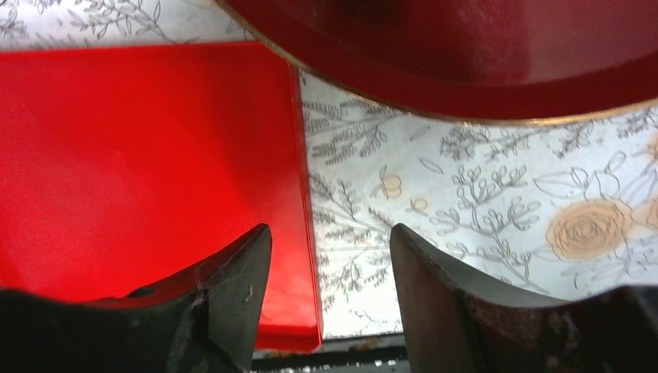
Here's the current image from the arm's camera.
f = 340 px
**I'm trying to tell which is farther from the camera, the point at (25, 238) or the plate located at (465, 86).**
The more distant is the point at (25, 238).

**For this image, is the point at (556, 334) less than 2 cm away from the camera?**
No

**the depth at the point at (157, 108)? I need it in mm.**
Maybe 171 mm.

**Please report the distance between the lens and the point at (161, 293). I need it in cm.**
Its depth is about 7.4 cm.

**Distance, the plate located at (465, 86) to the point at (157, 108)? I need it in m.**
About 0.149 m.

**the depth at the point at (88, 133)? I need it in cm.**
Around 18.2 cm.

